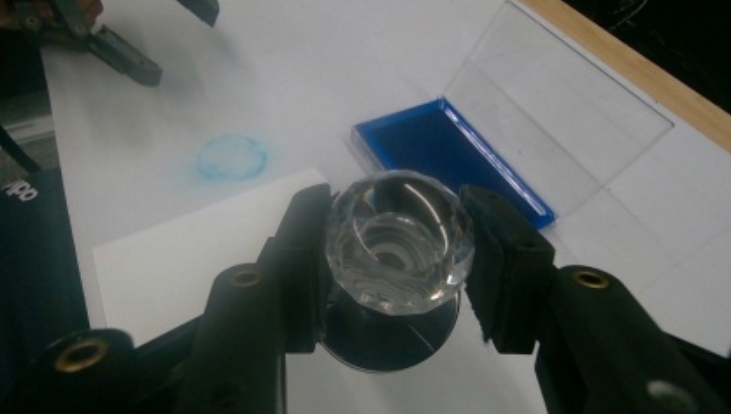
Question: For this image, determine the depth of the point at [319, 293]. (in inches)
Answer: roughly 3.3 in

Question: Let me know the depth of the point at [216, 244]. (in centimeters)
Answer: roughly 23.5 cm

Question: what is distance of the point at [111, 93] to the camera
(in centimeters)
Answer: roughly 29.8 cm

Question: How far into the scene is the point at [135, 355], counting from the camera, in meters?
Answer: roughly 0.060 m

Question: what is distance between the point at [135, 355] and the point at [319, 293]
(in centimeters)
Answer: roughly 3.5 cm

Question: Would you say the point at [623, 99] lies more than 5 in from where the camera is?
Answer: yes

